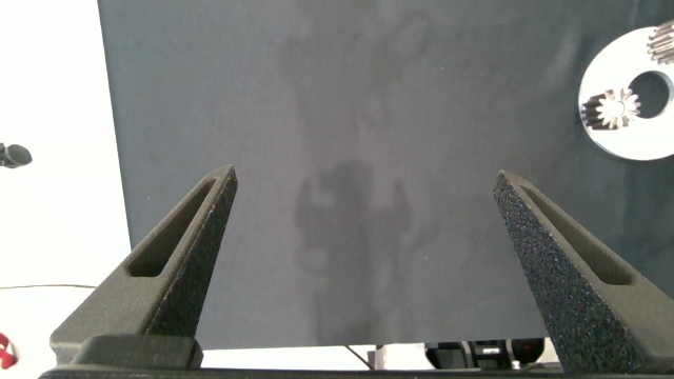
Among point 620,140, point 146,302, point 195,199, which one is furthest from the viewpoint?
point 620,140

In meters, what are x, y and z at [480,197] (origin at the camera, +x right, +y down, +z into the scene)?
(0.168, 0.010, 0.399)

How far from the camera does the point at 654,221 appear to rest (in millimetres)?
394

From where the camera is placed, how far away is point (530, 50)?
1.252ft

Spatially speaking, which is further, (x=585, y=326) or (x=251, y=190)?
(x=251, y=190)

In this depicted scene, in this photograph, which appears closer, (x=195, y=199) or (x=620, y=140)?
(x=195, y=199)

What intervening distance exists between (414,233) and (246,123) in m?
0.235

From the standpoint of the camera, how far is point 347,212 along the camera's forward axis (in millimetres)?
405

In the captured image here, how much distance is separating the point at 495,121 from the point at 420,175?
0.343 ft

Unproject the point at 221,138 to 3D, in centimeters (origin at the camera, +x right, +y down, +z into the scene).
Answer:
(-13.5, -5.9, 39.9)

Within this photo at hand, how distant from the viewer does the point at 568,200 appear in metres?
0.396

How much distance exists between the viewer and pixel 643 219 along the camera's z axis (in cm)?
39.4

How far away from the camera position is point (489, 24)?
1.247 feet

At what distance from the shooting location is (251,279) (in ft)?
1.365

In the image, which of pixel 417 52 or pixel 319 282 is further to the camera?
pixel 319 282

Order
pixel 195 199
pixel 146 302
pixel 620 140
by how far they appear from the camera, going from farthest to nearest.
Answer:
1. pixel 620 140
2. pixel 195 199
3. pixel 146 302

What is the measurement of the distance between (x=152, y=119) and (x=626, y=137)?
21.37 inches

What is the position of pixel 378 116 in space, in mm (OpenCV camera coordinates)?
(48, -84, 393)

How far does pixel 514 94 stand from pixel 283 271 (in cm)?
33.9

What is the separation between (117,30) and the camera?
391 mm

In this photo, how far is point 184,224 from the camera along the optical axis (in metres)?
0.096

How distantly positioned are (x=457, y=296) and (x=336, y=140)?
0.237m

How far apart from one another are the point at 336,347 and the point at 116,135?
37.0 cm
